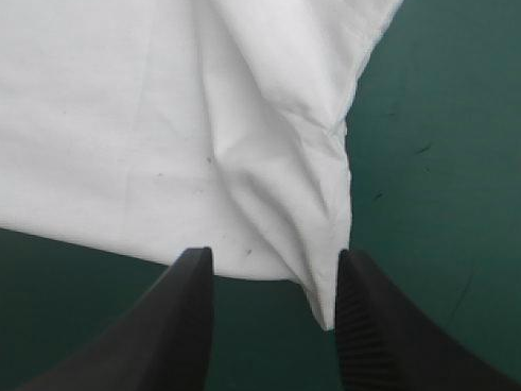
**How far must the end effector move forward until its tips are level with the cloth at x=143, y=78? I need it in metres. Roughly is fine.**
0.16m.

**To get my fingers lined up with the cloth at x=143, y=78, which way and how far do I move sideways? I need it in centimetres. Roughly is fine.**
Left: 7cm.

